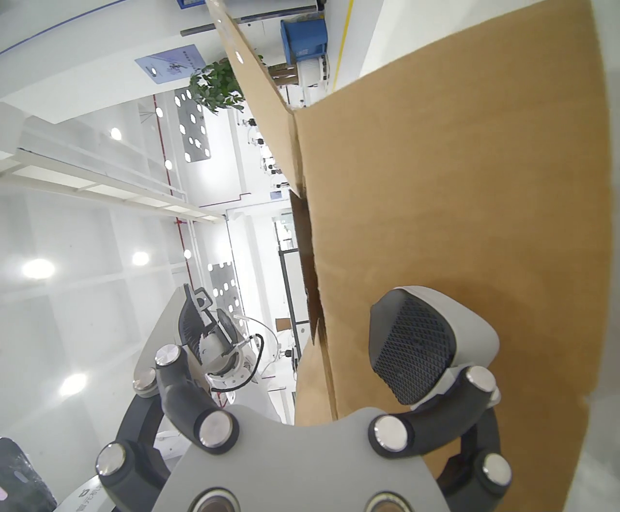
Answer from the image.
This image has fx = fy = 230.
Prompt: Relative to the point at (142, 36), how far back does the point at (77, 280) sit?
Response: Approximately 2.5 feet.

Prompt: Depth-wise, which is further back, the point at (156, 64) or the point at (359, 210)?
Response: The point at (156, 64).

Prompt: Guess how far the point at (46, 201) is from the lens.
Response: Approximately 10.1 feet.

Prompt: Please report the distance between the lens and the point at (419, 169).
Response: Approximately 0.4 feet.

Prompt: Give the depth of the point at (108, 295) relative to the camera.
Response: Approximately 12.5 feet.

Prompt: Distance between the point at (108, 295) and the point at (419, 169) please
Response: Approximately 16.4 feet.

